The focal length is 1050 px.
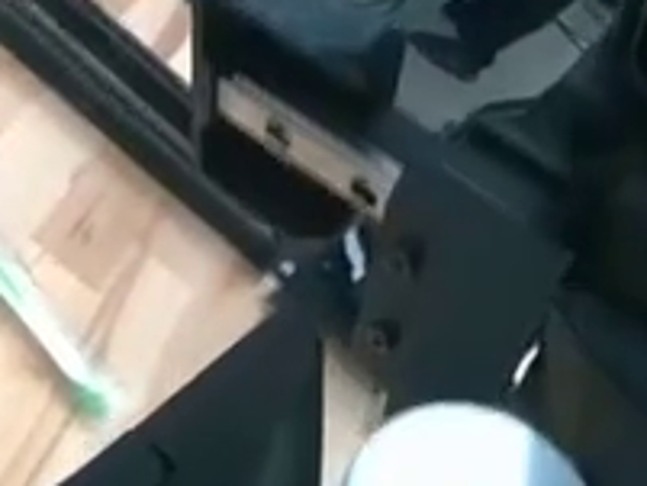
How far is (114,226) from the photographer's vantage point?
1.862 feet

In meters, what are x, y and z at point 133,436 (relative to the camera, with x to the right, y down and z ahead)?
(-0.013, 0.013, 0.075)

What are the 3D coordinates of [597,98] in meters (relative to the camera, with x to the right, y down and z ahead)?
(0.044, -0.023, 0.165)

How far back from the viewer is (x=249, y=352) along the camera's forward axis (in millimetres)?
91

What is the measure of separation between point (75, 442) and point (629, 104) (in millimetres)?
365

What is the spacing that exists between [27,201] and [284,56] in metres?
0.39

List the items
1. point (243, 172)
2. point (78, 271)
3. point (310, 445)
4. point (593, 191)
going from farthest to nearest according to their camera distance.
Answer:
point (78, 271), point (243, 172), point (593, 191), point (310, 445)

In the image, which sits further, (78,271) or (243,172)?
(78,271)

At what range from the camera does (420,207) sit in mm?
163

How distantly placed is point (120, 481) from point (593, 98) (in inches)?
4.69

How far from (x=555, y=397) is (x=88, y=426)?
0.41 meters

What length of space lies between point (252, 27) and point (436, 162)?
3.9cm

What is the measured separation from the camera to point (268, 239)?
629mm

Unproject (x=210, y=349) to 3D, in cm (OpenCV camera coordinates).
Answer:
(-6.0, 5.6, 56.8)

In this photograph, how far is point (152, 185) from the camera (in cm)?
61.2

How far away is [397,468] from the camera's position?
0.283 ft

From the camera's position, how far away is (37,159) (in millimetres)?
554

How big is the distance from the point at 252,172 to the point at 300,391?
0.13 meters

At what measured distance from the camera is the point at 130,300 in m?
0.54

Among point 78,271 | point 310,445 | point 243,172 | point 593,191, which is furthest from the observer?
point 78,271

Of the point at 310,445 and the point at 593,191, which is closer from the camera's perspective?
the point at 310,445

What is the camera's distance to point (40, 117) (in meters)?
0.57
